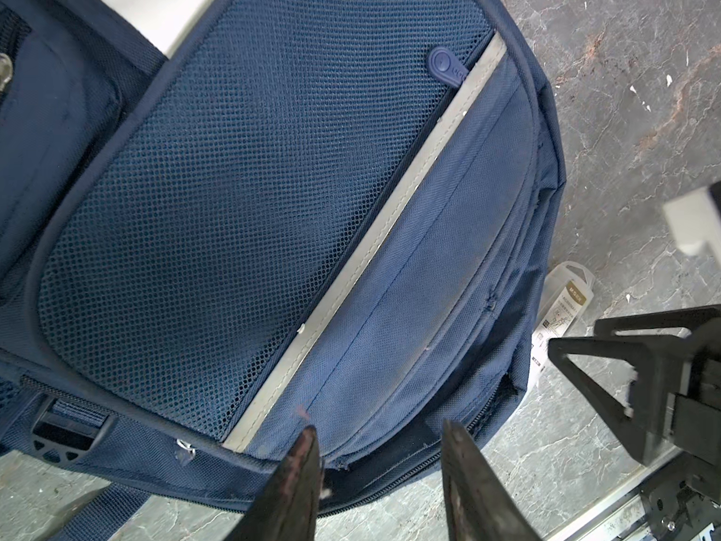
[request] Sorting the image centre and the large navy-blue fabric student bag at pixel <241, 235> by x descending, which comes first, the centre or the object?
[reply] The centre.
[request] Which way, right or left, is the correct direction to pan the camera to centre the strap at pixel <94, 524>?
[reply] Left.
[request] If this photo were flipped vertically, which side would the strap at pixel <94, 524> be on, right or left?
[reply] Left.
